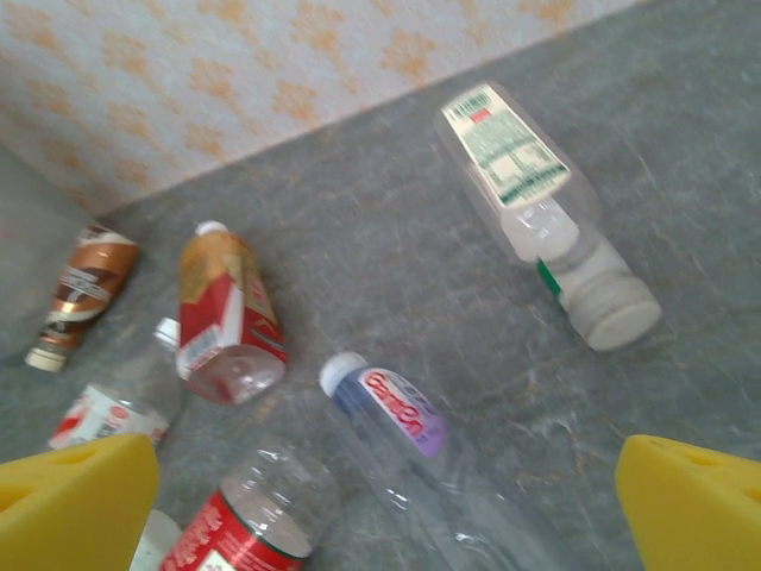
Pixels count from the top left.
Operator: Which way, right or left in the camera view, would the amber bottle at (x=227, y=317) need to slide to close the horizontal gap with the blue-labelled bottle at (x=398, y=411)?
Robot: right
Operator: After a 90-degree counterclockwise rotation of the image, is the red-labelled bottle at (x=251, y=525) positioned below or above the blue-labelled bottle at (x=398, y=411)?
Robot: below
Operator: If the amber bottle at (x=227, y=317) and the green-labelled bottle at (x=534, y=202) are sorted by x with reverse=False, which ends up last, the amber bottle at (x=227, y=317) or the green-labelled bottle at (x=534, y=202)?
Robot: the green-labelled bottle
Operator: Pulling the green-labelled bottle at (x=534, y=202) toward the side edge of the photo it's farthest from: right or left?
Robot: left
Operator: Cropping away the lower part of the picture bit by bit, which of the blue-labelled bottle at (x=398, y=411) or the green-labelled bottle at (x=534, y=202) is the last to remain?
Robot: the green-labelled bottle
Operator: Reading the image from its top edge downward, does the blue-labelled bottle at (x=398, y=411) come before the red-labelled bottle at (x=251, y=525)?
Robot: yes
